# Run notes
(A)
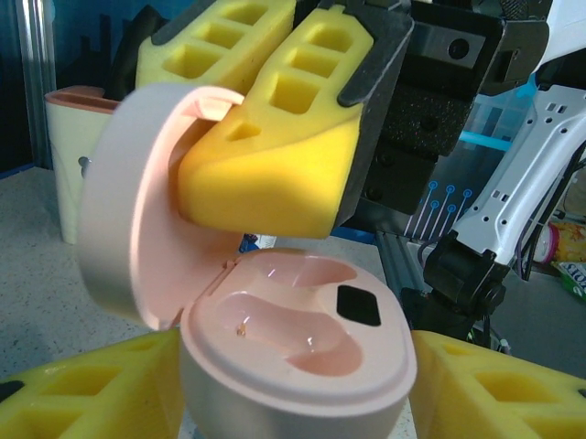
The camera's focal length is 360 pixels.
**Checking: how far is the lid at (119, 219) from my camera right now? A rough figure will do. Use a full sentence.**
In camera coordinates, the lid at (119, 219) has a depth of 5 cm.

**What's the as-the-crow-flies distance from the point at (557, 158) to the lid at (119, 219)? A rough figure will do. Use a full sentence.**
The direct distance between the point at (557, 158) and the lid at (119, 219) works out to 44 cm.

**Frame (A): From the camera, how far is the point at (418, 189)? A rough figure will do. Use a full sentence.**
In camera coordinates, the point at (418, 189) has a depth of 13 cm.

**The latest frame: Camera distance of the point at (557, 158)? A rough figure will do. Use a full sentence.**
The point at (557, 158) lies at roughly 37 cm from the camera.

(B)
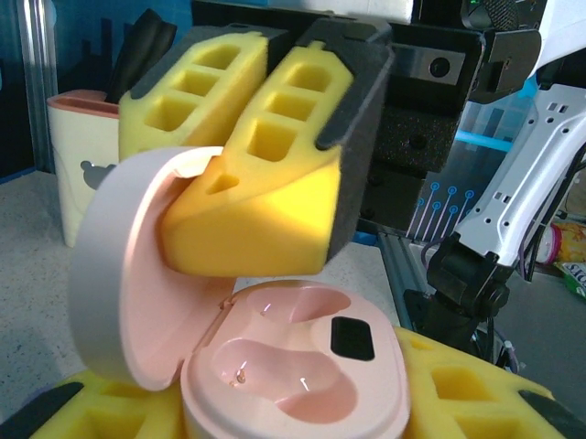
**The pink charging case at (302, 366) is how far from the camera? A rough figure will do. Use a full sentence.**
The distance from the camera to the pink charging case at (302, 366) comes out to 6 cm.

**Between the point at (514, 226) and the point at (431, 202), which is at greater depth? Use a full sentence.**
Between the point at (431, 202) and the point at (514, 226), the one that lies farther from the camera is the point at (431, 202).

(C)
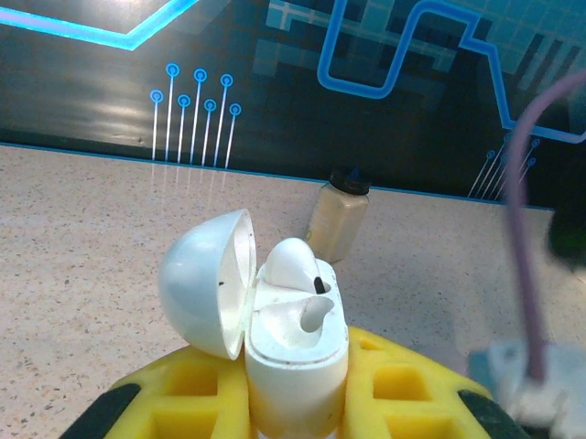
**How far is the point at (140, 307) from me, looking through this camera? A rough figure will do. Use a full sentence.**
The distance between the lens and the point at (140, 307) is 29 cm.

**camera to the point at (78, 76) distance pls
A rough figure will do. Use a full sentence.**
The point at (78, 76) lies at roughly 46 cm from the camera.

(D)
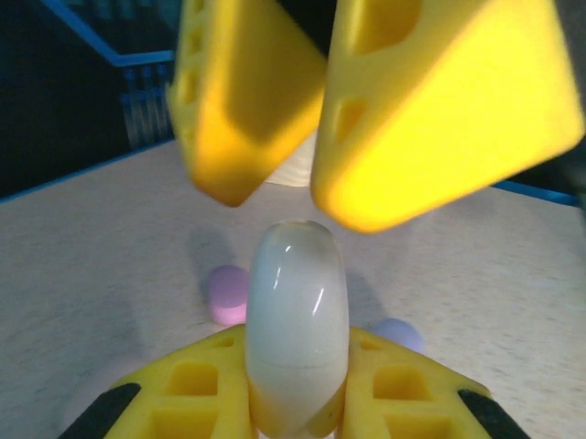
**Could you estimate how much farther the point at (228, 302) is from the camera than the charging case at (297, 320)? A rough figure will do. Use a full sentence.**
Along the optical axis, the point at (228, 302) is offset behind the charging case at (297, 320) by 25 cm.

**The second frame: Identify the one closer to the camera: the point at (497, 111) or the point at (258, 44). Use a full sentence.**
Of the point at (497, 111) and the point at (258, 44), the lower depth value goes to the point at (258, 44).

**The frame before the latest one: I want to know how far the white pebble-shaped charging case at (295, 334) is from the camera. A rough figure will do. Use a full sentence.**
From the look of it, the white pebble-shaped charging case at (295, 334) is 7 cm from the camera.

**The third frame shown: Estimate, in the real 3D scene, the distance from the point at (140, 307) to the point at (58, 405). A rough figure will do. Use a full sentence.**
The Euclidean distance from the point at (140, 307) to the point at (58, 405) measures 9 cm.

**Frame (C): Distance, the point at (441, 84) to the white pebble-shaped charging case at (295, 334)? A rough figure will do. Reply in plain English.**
Straight-line distance, the point at (441, 84) to the white pebble-shaped charging case at (295, 334): 63 cm.

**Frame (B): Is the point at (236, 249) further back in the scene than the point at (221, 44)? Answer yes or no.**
no

